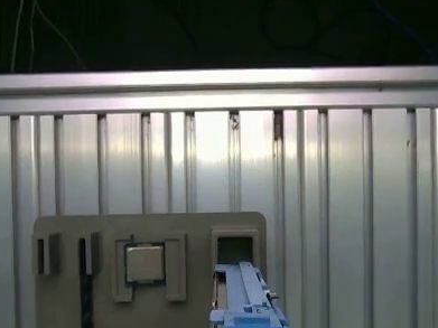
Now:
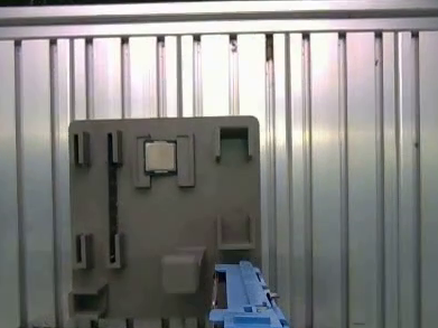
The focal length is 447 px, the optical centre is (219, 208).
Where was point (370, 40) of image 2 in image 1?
[401, 118]
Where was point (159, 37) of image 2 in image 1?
[143, 113]
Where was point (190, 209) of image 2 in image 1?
[182, 325]
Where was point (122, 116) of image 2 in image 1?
[99, 211]
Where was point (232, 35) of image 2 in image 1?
[233, 110]
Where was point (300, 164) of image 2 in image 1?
[316, 265]
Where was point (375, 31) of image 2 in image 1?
[408, 107]
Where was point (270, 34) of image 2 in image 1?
[279, 110]
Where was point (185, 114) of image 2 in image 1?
[176, 209]
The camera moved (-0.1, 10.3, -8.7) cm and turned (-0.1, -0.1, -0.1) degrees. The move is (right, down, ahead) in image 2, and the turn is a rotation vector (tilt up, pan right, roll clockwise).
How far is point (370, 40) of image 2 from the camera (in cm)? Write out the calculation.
Match in image 1: (401, 118)
Lens distortion: small
Without the rotation = (401, 118) rotated by (0.1, 0.1, 0.1) degrees = (402, 117)
Parallax in y = 117 - 40 = 77 px
Pixels from centre = 117 - 208 = -91 px
Depth = (focal length * move down - pixels from centre * move ahead) / parallax = (447 * 10.3 - (-91) * (-8.7)) / 77 = (4604.1 - 791.7) / 77 = 3812.4 / 77 = 49.5 cm
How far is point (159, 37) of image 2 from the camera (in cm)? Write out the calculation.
Match in image 1: (143, 113)
Lens distortion: small
Without the rotation = (143, 113) rotated by (0.1, 0.1, 0.1) degrees = (144, 112)
Parallax in y = 112 - 37 = 75 px
Pixels from centre = 112 - 208 = -96 px
Depth = (focal length * move down - pixels from centre * move ahead) / parallax = (447 * 10.3 - (-96) * (-8.7)) / 75 = (4604.1 - 835.2) / 75 = 3768.9 / 75 = 50.3 cm
